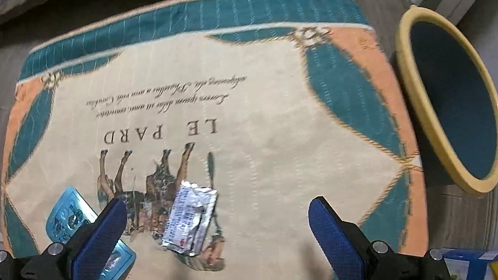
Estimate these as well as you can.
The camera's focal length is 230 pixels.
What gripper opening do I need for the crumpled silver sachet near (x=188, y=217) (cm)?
Around 3.3 cm
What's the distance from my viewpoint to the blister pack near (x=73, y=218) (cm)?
Around 17.5 cm
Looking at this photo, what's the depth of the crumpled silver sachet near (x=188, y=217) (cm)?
Around 16.9 cm
